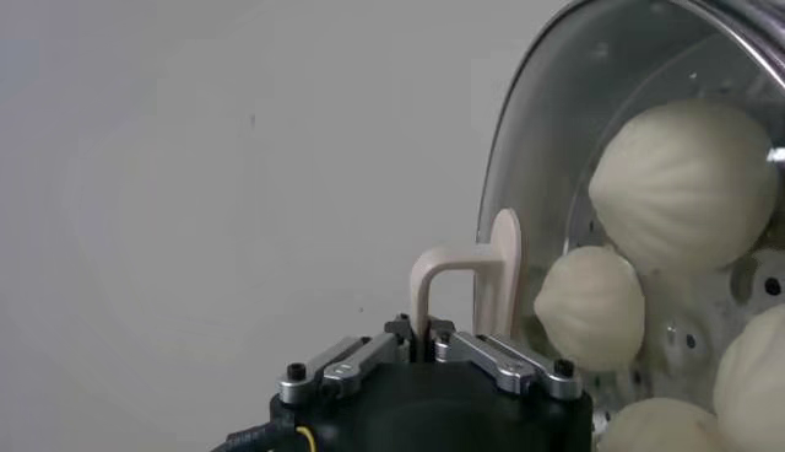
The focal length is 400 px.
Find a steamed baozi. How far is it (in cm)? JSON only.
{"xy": [590, 299], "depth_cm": 23.5}
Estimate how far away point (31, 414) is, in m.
0.511
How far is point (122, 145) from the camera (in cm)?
47.4
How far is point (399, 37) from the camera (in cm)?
45.8
